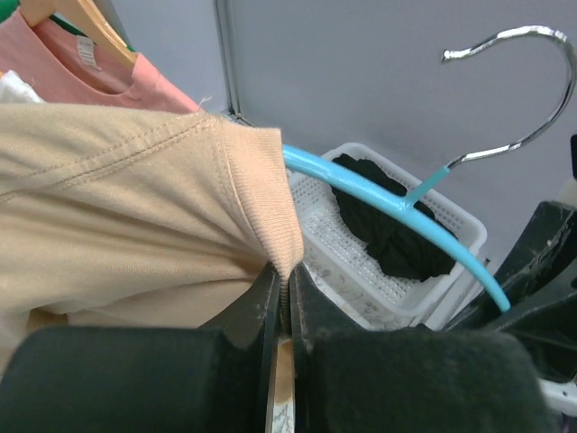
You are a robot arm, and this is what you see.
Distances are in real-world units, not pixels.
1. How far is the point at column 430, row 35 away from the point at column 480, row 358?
~63.0 cm
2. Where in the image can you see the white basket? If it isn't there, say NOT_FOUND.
column 352, row 252
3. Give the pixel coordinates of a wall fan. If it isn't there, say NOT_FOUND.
NOT_FOUND
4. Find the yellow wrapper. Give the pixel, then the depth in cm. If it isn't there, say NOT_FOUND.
NOT_FOUND
